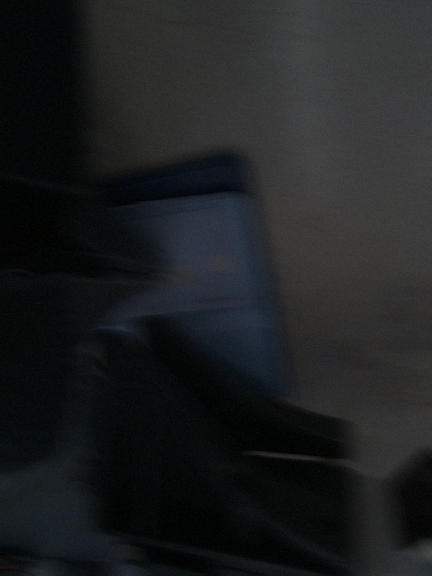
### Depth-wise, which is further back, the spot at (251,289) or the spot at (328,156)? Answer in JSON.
{"answer": "spot at (251,289)"}

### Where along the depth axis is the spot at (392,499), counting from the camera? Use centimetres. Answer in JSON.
{"answer_cm": 16.2}

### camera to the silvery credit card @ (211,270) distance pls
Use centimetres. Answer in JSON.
{"answer_cm": 15.2}

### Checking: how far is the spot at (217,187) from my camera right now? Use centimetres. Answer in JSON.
{"answer_cm": 12.9}

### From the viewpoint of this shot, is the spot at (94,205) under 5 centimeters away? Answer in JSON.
{"answer": false}

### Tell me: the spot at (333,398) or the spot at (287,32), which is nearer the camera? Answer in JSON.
{"answer": "spot at (287,32)"}

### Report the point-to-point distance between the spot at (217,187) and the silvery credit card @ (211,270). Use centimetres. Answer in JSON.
{"answer_cm": 3.7}

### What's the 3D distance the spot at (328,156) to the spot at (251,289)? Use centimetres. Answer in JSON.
{"answer_cm": 6.2}

